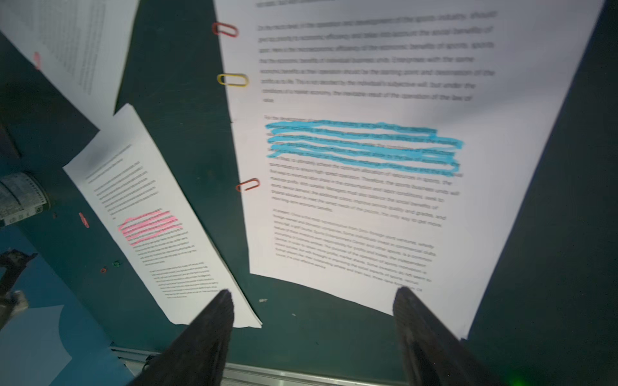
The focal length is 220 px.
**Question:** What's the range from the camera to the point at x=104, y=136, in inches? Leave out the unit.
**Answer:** 10.5

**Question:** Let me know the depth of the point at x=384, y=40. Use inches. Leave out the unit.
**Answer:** 5.2

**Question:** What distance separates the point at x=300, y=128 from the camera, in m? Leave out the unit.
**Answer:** 0.172

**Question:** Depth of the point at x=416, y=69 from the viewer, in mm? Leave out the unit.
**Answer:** 132

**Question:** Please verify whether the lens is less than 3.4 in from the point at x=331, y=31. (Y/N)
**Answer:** N

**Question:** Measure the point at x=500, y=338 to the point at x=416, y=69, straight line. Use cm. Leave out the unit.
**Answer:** 21.2

